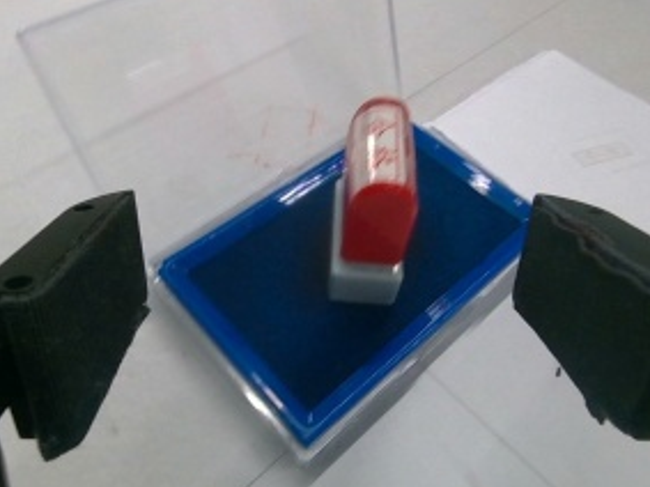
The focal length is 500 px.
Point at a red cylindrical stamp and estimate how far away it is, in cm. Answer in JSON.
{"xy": [382, 164], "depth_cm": 13.9}
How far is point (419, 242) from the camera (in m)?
0.193
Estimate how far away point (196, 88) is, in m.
0.260
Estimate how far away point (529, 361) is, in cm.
18.1
